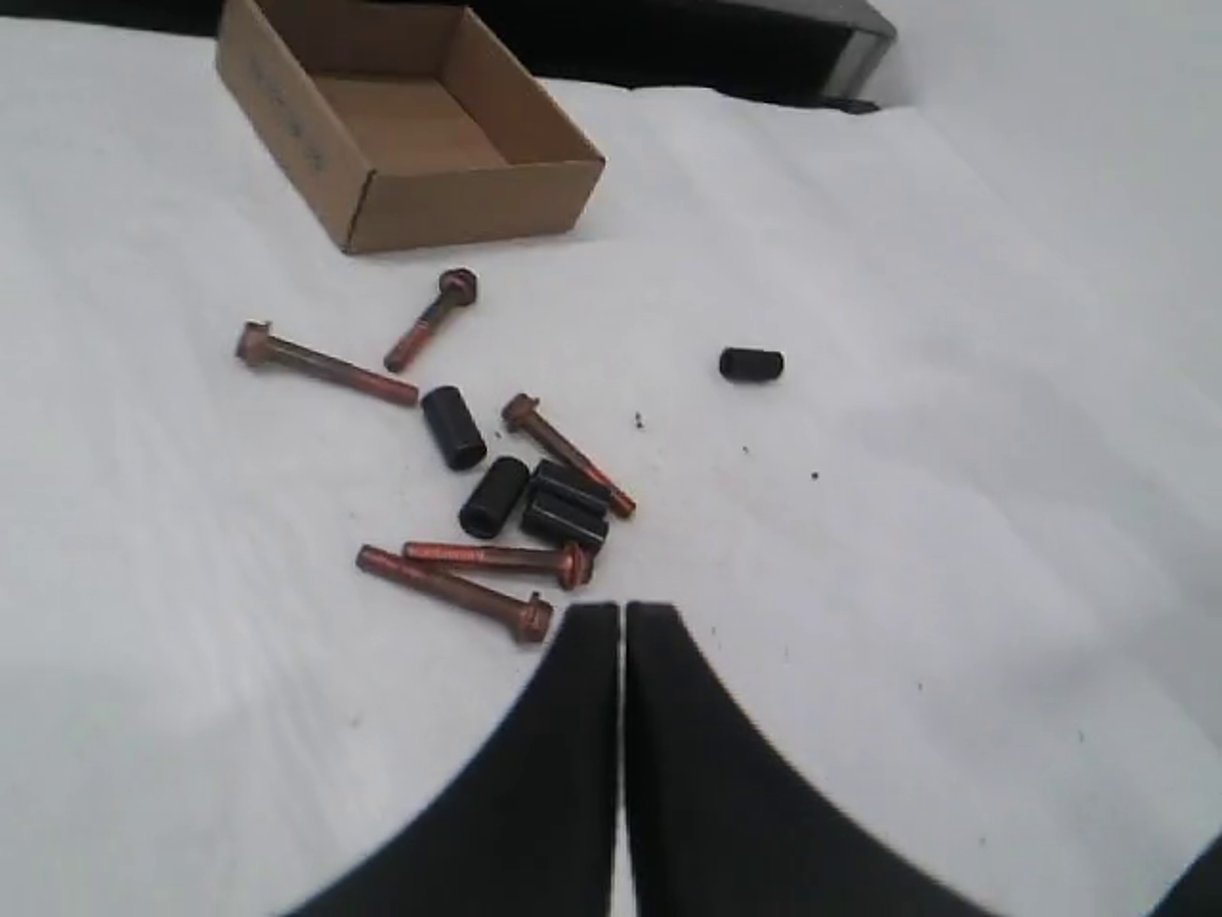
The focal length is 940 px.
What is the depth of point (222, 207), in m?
0.43
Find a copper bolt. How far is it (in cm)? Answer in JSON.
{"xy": [455, 285], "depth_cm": 44.9}
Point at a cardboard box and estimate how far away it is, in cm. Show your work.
Pixel: (405, 123)
Opposite edges: (254, 126), (575, 126)
Apparent size = 575 - 254 = 321 px
Physical size ~ 16.8 cm
Distance = focal length * physical size / apparent size = 940 * 16.8 / 321 = 49.2 cm
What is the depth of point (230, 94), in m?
0.49
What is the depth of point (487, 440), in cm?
40.6
